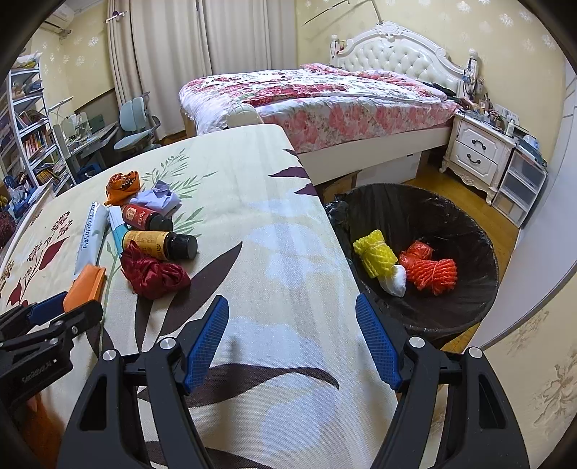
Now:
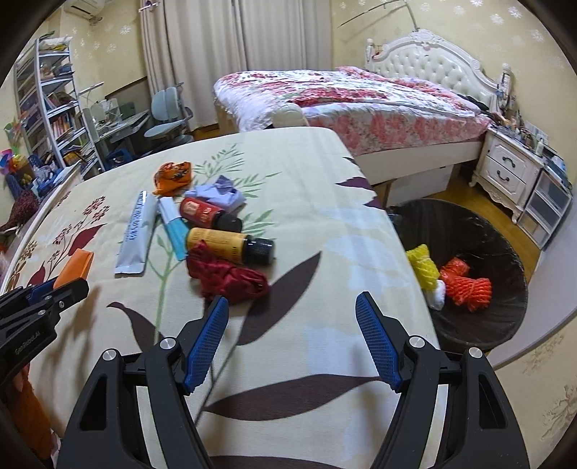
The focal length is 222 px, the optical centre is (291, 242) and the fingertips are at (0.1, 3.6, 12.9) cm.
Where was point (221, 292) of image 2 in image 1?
[144, 287]
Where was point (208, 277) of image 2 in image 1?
[135, 274]
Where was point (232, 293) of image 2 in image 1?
[156, 287]
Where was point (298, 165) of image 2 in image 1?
[235, 163]
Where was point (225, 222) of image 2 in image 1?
[156, 223]
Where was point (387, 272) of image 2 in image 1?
[311, 258]
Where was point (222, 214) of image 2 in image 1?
[154, 216]
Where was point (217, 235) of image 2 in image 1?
[145, 235]
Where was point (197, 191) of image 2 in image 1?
[138, 198]
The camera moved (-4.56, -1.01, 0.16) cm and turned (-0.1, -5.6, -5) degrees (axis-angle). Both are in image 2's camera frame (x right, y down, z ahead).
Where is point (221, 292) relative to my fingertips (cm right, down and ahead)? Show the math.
In image 1: (144, 287)
Lens distortion: too large to triangulate
Depth ~ 13.5 cm
Right of the camera ~ -4.5 cm
Down from the camera ~ 3.2 cm
From the fingertips = (right, down, depth) - fingertips = (-4.5, 3.2, 13.5) - (0.1, 3.6, 12.9) = (-4.6, -0.4, 0.6) cm
Between the fingers? maybe
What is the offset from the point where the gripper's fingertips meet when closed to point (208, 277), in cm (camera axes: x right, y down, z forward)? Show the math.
In image 1: (135, 274)
Lens distortion: too large to triangulate
Depth ~ 14.0 cm
Right of the camera ~ -5.5 cm
Down from the camera ~ 2.4 cm
From the fingertips = (right, down, depth) - fingertips = (-5.5, 2.4, 14.0) - (0.1, 3.6, 12.9) = (-5.6, -1.2, 1.1) cm
Between the fingers? no
